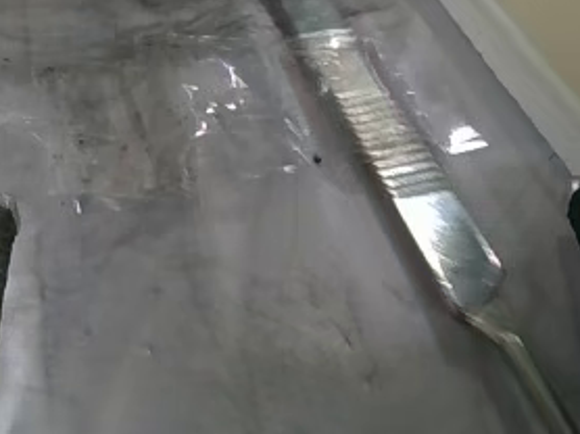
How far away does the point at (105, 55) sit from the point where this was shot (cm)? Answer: 12.9
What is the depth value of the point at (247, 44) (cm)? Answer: 12.9
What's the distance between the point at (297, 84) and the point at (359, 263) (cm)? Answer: 3.3
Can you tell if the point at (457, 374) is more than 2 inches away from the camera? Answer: Yes
